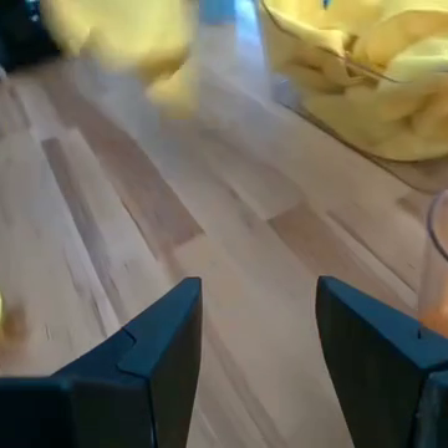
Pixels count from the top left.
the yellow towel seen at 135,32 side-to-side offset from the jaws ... Left by 5.8 centimeters
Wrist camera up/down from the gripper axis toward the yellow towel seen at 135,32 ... Up
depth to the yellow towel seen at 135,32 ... 20.6 centimeters
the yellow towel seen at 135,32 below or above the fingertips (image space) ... Above
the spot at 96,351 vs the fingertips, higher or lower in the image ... Lower
